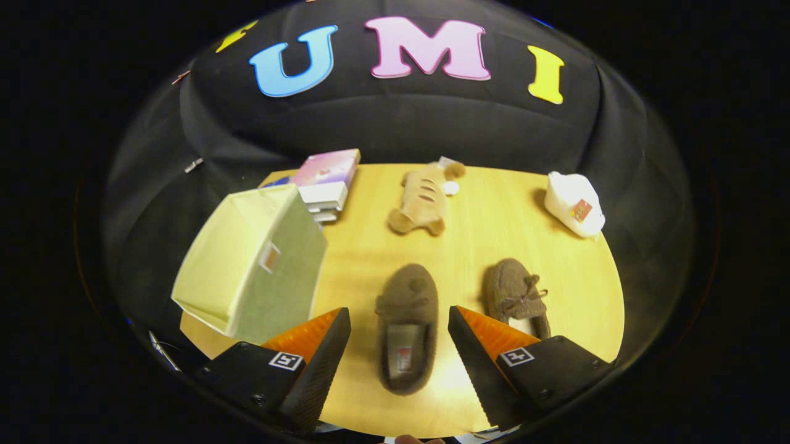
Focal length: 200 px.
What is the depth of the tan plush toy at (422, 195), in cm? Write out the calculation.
True size ≈ 10.0 cm
Edges: (403, 189), (446, 204)
Apparent size = sqrt((446 - 403)^2 + (204 - 189)^2) = 46 px
Depth = focal length * true size / apparent size = 200 * 10.0 / 46 = 43.5 cm
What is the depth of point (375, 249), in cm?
40.6
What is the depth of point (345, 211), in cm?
49.3
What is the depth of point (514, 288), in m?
0.27
